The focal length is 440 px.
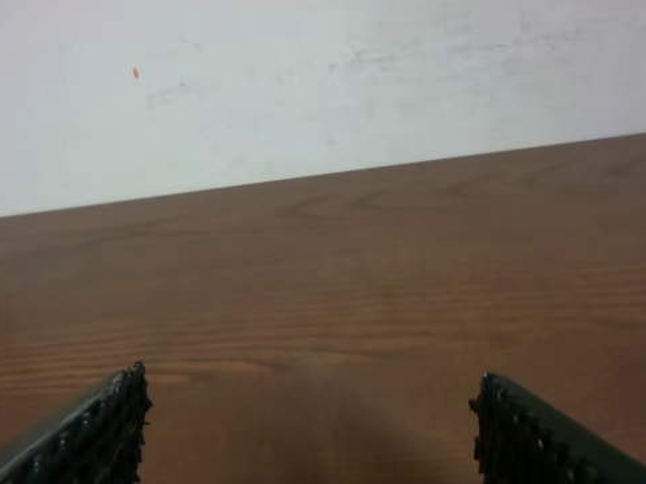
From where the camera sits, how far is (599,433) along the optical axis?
9.91 inches

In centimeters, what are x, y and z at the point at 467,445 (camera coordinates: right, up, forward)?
(8.5, -12.0, 25.5)

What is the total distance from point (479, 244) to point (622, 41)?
1.219ft

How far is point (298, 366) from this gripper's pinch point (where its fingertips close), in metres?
0.235

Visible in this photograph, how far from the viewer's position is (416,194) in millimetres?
540

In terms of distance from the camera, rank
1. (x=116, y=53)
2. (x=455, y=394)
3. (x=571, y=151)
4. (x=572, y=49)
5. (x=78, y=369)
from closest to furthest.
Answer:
(x=455, y=394) < (x=78, y=369) < (x=116, y=53) < (x=572, y=49) < (x=571, y=151)

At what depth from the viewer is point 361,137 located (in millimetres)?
596

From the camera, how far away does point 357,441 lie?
265 mm

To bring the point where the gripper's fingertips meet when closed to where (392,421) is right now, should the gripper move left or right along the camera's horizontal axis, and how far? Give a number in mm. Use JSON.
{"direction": "right", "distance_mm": 45}

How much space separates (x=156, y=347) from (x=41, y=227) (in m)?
0.345

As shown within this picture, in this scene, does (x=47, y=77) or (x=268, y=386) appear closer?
(x=268, y=386)

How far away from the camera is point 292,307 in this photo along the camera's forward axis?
38.1 centimetres

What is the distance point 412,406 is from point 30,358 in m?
0.314

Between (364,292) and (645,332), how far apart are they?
0.690 ft

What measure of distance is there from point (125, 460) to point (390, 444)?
209 mm

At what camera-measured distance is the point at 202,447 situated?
27.4cm

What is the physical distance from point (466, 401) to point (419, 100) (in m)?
0.416

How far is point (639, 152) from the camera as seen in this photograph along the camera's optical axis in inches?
22.36

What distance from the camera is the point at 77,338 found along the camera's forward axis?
378 mm

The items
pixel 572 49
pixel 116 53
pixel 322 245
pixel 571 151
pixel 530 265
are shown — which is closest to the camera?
pixel 530 265

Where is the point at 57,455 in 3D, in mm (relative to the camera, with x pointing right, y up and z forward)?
(-40, -32, 65)

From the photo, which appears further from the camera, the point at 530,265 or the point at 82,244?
the point at 82,244

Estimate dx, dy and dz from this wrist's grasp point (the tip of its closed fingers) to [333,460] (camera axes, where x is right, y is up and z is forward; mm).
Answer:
(7, -95, 162)

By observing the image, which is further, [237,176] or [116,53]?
[237,176]

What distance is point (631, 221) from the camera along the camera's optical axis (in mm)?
433

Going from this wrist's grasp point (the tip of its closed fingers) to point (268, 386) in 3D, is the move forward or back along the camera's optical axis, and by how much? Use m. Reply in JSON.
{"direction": "forward", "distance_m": 0.214}

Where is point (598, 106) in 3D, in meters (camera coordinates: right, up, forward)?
(0.382, 0.188, 0.602)
